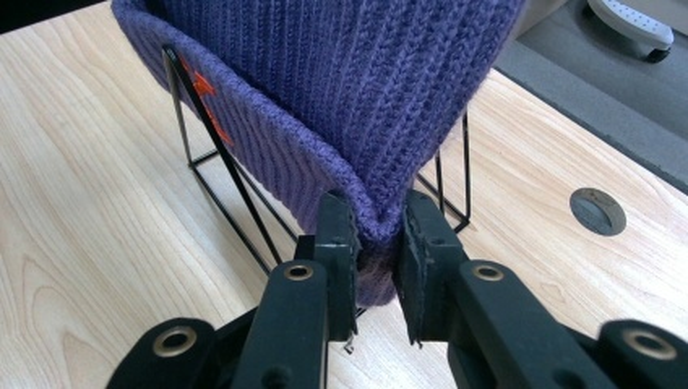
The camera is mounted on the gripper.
Q: How far does the folded cuff located at [374, 235] lie from the point of view of this shot?
A: 0.080 m
Q: What distance separates pixel [203, 242] from the camera?
A: 0.276 m
Q: Distance from camera: which is greater, pixel [141, 321] or pixel [55, 135]?
A: Pixel [55, 135]
Q: the depth at pixel [107, 305]?
A: 0.247 m
Q: Not the pixel distance, the real one: how far is the folded cuff located at [374, 235] from pixel [586, 281]?
A: 0.281 m
